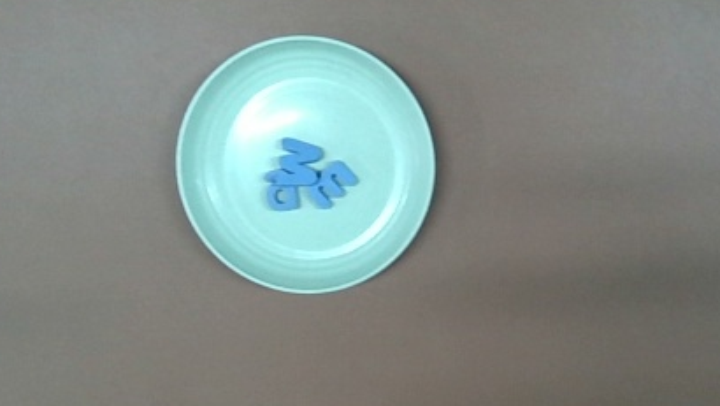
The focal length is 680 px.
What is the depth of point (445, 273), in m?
0.574
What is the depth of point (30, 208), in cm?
55.3
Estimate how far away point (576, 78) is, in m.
0.550
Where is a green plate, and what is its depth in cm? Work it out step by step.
Location: (229, 102)
Edges: (176, 165), (436, 165)
Size in the image = 436 − 176 = 260 px
Physical size ≈ 20.2 cm
Depth = focal length × physical size ÷ size in the image = 680 × 20.2 ÷ 260 = 52.8 cm
